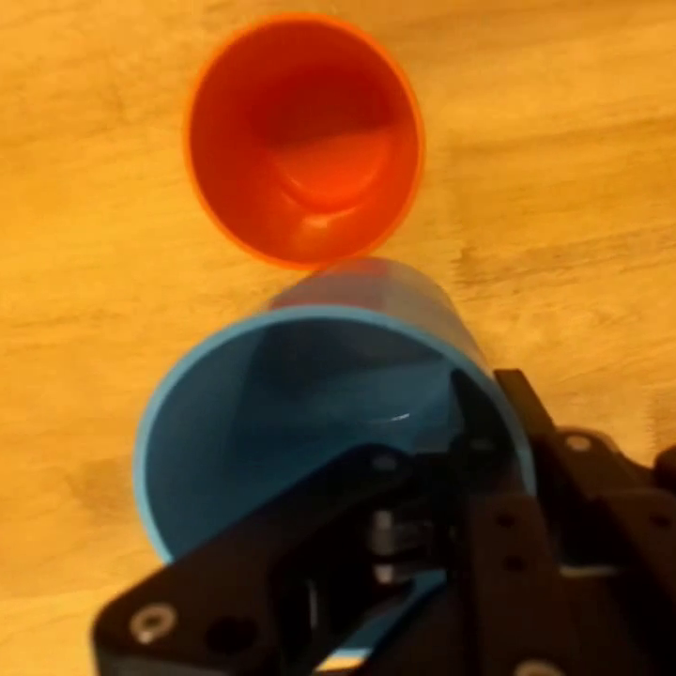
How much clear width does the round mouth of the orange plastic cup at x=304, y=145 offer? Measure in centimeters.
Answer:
7.1
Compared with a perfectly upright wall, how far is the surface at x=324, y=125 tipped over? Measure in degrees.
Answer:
84
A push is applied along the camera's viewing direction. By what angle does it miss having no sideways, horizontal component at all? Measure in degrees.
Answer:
20
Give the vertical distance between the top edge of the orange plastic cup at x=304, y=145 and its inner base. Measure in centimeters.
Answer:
7.4
